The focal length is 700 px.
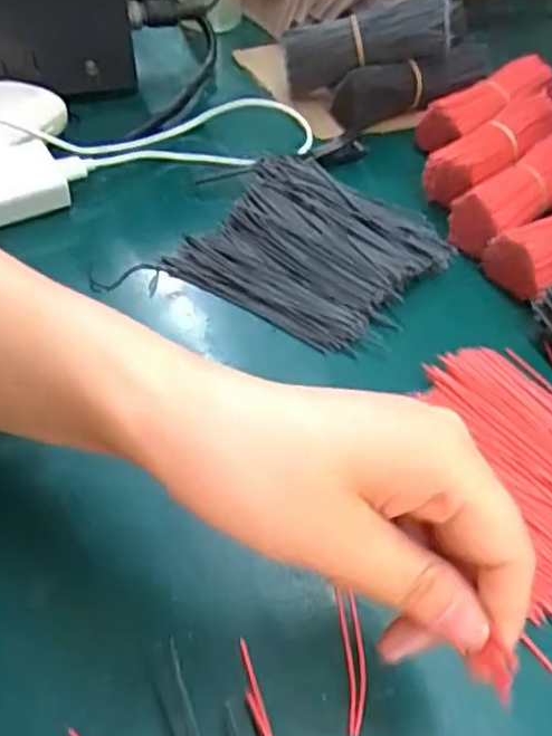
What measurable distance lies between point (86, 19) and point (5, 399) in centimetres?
33.8

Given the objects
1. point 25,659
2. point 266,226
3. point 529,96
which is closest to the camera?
point 25,659

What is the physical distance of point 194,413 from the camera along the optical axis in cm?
19.2

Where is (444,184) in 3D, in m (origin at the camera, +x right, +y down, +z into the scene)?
(0.111, -0.116, 0.461)

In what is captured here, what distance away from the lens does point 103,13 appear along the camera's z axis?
489 millimetres

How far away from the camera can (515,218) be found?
0.413 meters

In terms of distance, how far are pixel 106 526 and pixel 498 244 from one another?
0.877 ft

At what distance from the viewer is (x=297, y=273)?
405 mm

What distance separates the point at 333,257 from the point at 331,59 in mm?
196

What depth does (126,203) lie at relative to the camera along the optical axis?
1.542ft

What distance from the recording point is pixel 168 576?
0.281 m

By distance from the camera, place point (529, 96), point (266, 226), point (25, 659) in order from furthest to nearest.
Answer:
point (529, 96) → point (266, 226) → point (25, 659)

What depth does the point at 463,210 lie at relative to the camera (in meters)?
0.424

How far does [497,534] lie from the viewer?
7.11 inches

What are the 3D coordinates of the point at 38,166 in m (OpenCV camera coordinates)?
(-0.135, -0.113, 0.441)

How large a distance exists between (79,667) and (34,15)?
1.347 feet

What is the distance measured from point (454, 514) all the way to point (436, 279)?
0.857ft

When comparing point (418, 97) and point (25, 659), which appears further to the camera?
point (418, 97)

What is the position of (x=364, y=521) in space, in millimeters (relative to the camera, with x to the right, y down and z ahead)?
(25, 42, 185)

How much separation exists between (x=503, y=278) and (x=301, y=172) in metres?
0.143

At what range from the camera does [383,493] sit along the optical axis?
0.598 feet

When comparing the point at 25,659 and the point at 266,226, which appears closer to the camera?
the point at 25,659
